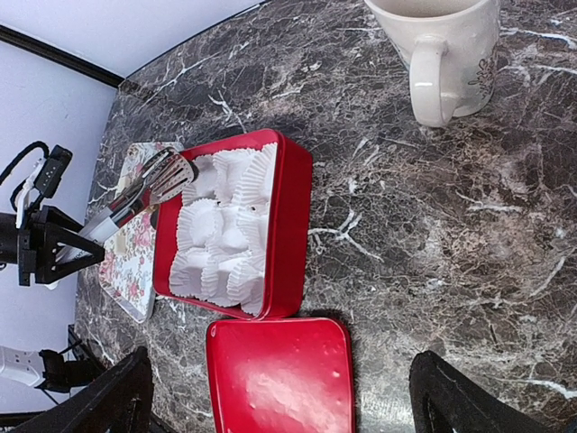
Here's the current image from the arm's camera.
[request] Work out whether the point at 533,102 or the point at 87,231 is the more distant one.
[reply] Probably the point at 87,231.
[request] Which of the point at 354,289 and the point at 284,32 is at the greater distance from the camera?
[reply] The point at 284,32 lies farther out.
[request] Can you tell me which is farther away, the point at 317,372 or the point at 175,170?
[reply] The point at 175,170 is further away.
[request] Depth reading at the point at 411,287, in millimetres?
[reply] Approximately 244 millimetres.
[request] How far is it from the point at 175,170 over to the point at 533,102, in millimetres?
[reply] They're about 377 millimetres apart.
